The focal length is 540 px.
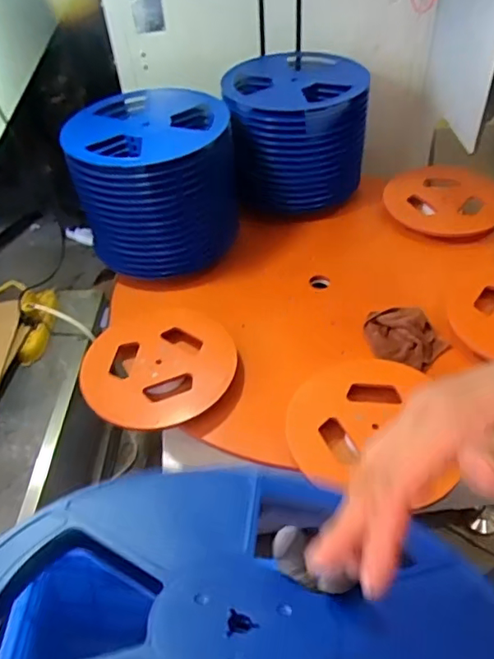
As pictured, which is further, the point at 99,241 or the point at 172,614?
the point at 99,241

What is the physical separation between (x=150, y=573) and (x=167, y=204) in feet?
2.674

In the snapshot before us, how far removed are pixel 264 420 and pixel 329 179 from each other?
64.6cm

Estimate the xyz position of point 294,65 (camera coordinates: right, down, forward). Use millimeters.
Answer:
(118, -654, 1355)

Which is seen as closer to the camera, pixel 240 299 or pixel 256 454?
pixel 256 454

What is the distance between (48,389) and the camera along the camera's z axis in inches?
40.92

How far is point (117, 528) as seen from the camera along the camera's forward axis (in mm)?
369

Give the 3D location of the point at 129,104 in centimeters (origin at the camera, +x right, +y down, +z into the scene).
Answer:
(-26.8, -51.2, 124.0)

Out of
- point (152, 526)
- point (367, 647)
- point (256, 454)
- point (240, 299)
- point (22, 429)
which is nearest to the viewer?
point (367, 647)

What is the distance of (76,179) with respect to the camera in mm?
1047

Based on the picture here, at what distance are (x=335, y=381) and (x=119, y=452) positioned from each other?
2.384 ft

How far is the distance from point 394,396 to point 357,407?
7.1cm

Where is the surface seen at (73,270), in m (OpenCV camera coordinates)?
(-0.679, -0.231, 2.128)

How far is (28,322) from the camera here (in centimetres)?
112.5

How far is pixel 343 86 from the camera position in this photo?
3.965 feet

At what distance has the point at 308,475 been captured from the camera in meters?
0.815

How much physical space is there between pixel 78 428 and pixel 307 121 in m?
0.798

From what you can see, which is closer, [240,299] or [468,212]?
[240,299]

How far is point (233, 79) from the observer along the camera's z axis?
1.277 metres

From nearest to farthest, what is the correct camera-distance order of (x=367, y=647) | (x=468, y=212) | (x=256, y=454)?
(x=367, y=647)
(x=256, y=454)
(x=468, y=212)

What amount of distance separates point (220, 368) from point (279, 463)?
20.5cm

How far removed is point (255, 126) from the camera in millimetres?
1159

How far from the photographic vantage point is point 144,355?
99.0 centimetres
